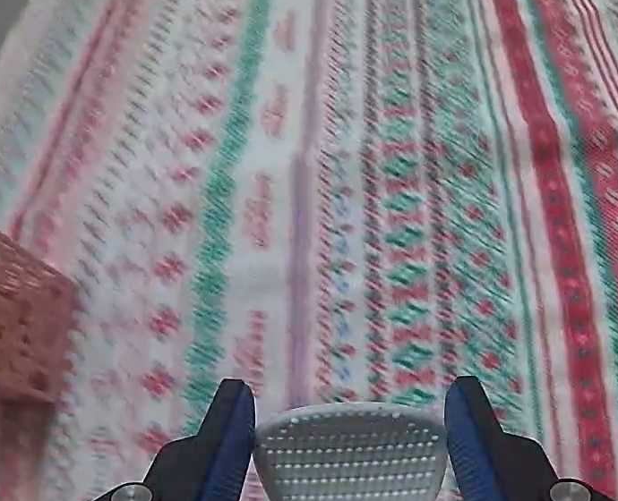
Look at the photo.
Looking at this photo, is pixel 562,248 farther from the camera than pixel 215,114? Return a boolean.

false

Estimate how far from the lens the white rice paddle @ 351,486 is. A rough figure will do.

12 cm

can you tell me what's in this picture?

a gripper is holding a white piece covered in little bumps above a striped red, green and white cloth, with part of a reddish-brown object at the left edge.

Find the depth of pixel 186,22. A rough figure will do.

38 cm

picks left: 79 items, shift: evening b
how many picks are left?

79 items

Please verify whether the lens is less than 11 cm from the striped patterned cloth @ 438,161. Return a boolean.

false

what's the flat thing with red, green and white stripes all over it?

a patterned cloth

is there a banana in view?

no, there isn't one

